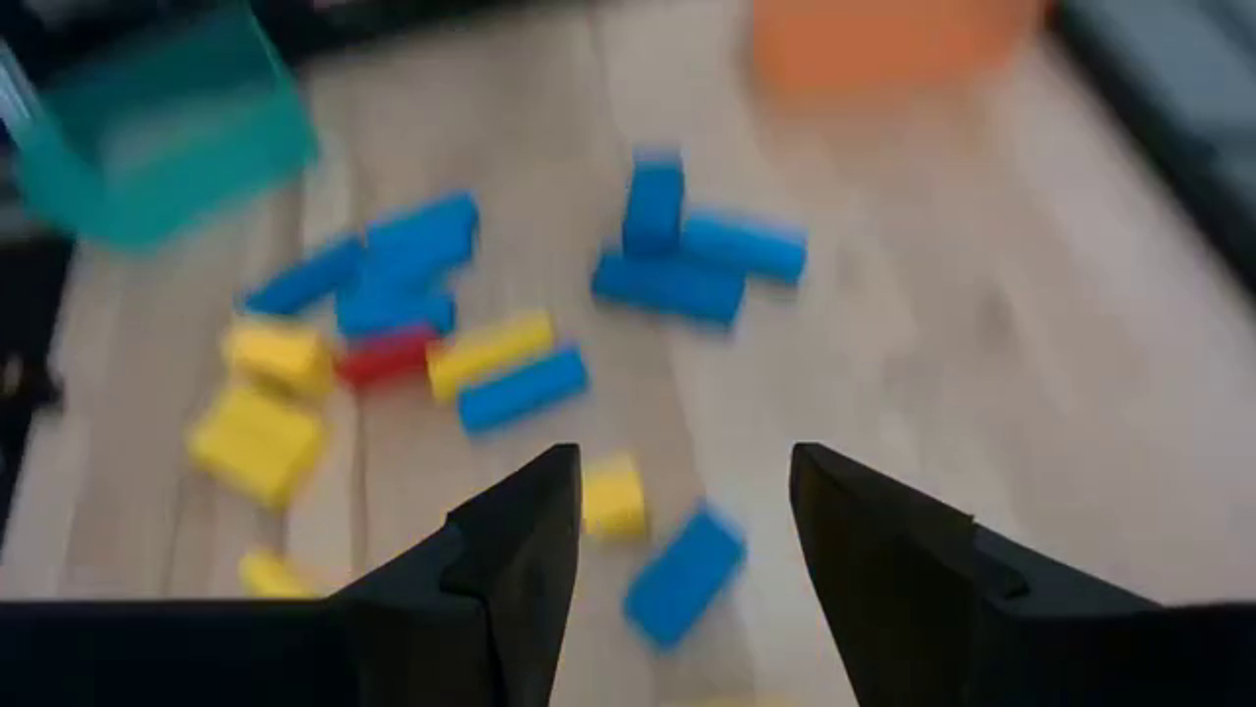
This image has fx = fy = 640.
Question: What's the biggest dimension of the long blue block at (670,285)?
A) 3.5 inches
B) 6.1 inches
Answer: A

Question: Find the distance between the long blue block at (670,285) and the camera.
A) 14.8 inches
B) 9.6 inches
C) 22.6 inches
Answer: A

